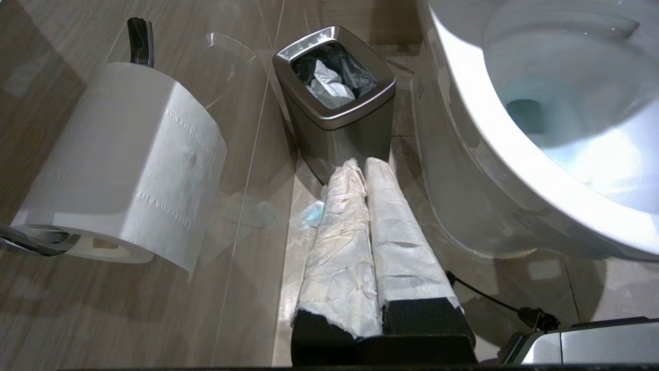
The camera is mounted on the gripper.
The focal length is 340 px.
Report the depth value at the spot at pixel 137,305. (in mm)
303 millimeters
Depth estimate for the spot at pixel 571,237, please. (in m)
0.378 meters
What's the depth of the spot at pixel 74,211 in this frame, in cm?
15.5 centimeters
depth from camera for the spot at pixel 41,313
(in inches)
8.5 inches
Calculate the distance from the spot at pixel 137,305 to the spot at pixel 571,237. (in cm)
45.9 centimeters
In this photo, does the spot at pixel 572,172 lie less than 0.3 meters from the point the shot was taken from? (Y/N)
N
